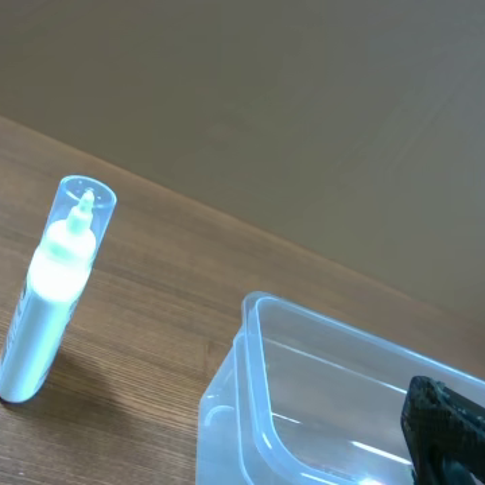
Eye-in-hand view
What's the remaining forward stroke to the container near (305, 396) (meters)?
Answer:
0.163 meters
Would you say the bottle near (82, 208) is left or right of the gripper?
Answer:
left
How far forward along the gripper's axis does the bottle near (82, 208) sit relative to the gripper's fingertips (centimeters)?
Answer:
13.6 centimeters
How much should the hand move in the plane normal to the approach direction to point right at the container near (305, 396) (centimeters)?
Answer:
7.8 centimeters right; 16.5 centimeters down
